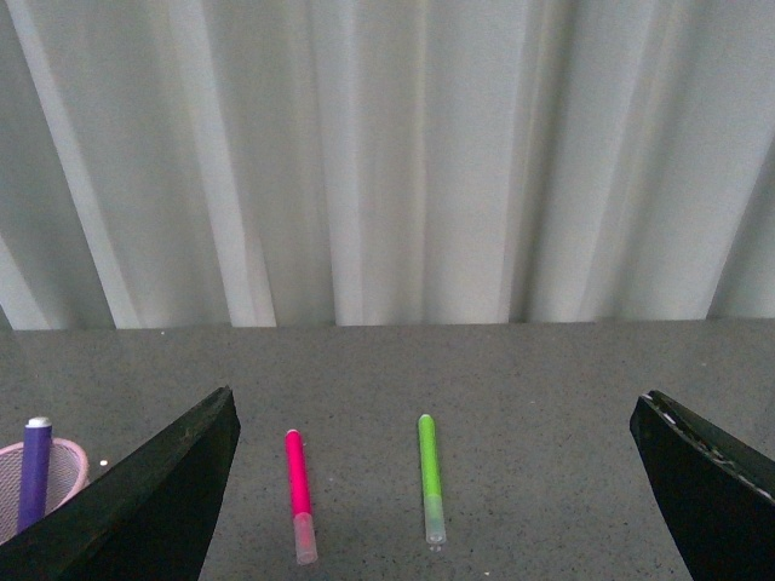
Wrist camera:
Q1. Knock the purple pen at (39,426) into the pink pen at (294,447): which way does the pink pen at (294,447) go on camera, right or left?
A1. right

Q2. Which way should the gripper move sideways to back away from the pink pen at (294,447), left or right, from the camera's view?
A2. right

